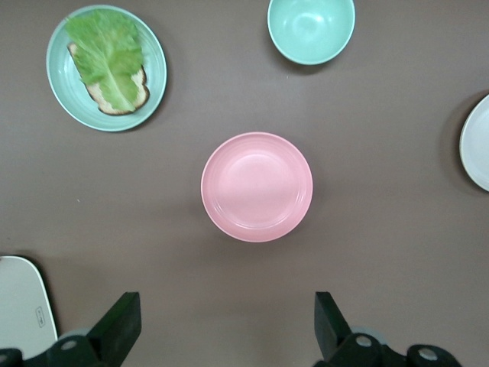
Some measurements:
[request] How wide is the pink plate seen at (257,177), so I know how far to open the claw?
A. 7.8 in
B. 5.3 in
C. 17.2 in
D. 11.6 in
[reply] A
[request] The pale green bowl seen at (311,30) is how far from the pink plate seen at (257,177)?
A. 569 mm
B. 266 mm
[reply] B
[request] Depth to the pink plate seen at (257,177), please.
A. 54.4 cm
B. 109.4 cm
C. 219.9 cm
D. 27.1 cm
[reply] A
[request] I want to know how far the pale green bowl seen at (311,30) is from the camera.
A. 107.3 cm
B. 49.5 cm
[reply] B
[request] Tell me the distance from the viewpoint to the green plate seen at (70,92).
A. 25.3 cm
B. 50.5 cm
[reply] B
